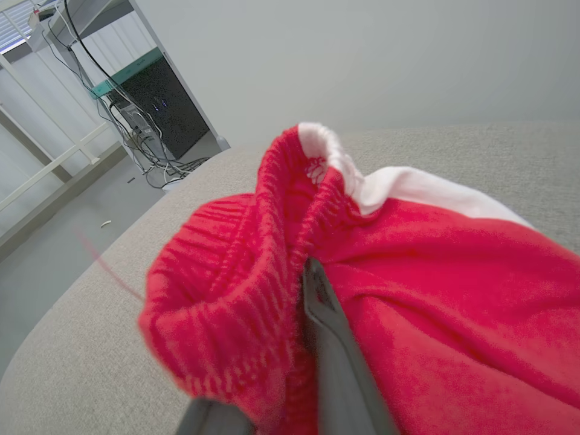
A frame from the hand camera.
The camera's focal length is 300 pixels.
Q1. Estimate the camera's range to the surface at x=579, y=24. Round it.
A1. 34 centimeters.

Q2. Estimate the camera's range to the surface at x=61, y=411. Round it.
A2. 23 centimeters.

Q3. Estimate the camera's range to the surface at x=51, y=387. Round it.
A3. 25 centimeters.

